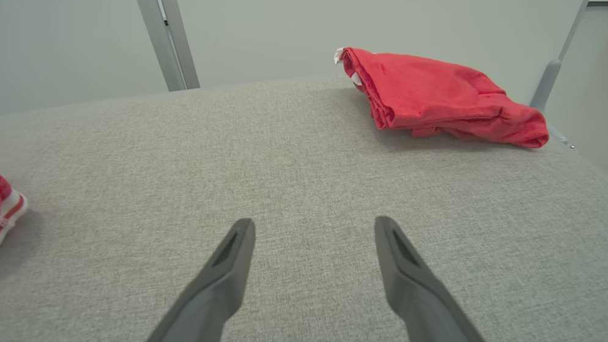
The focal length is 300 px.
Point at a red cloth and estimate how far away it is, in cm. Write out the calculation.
Pixel: (435, 97)
Edge pixels: (358, 89), (540, 113)
Apparent size = sqrt((540 - 358)^2 + (113 - 89)^2) = 184 px
Actual size ≈ 15.7 cm
Distance = focal length * actual size / apparent size = 300 * 15.7 / 184 = 25.6 cm
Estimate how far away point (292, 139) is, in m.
0.268
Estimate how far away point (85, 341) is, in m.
0.150
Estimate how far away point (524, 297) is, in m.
0.162
